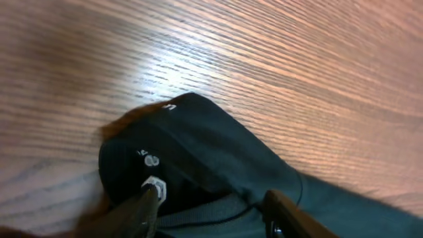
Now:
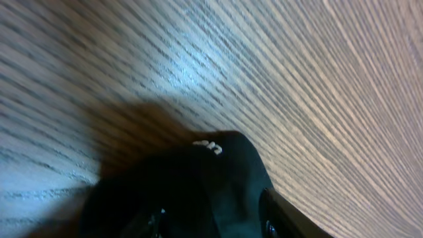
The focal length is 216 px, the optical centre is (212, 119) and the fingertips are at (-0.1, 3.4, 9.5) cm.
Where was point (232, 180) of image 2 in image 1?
[187, 122]
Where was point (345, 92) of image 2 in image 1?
[266, 31]
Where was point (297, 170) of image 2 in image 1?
[256, 105]
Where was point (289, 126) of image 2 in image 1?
[229, 74]
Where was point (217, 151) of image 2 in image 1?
[171, 107]
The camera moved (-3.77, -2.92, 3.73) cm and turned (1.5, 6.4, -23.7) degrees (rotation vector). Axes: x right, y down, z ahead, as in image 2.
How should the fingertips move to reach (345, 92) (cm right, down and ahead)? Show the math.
Same point in image 1: (266, 31)
Lens distortion: small
Without the rotation = (266, 31) rotated by (-1.5, -6.4, 23.7) degrees = (270, 63)
Shift in x = 270 - 345 = -75 px
Pixels from centre = 270 - 212 = 58 px
Depth = (focal length · move right - pixels from centre · move ahead) / shift = (216 · (-3.77) - 58 · 3.73) / (-75) = (-814.32 - 216.34) / (-75) = -1030.66 / (-75) = 13.7 cm
Right of the camera = (x - centre x) · depth / focal length = (345 - 212) · 13.7 / 216 = 8.4 cm
Down from the camera = (y - centre y) · depth / focal length = (92 - 119) · 13.7 / 216 = -1.7 cm
From the fingertips = (right, down, depth) - fingertips = (8.4, -1.7, 13.7) - (-0.1, 3.4, 9.5) = (8.5, -5.1, 4.2) cm
Would the fingertips close on that exact spot? no
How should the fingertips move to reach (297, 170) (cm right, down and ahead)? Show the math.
Same point in image 1: (256, 105)
Lens distortion: small
Without the rotation = (256, 105) rotated by (-1.5, -6.4, 23.7) degrees = (233, 124)
Shift in x = 233 - 297 = -64 px
Pixels from centre = 233 - 212 = 21 px
Depth = (focal length · move right - pixels from centre · move ahead) / shift = (216 · (-3.77) - 21 · 3.73) / (-64) = (-814.32 - 78.33) / (-64) = -892.65 / (-64) = 13.9 cm
Right of the camera = (x - centre x) · depth / focal length = (297 - 212) · 13.9 / 216 = 5.5 cm
Down from the camera = (y - centre y) · depth / focal length = (170 - 119) · 13.9 / 216 = 3.3 cm
From the fingertips = (right, down, depth) - fingertips = (5.5, 3.3, 13.9) - (-0.1, 3.4, 9.5) = (5.6, -0.1, 4.4) cm
Would the fingertips close on that exact spot? no
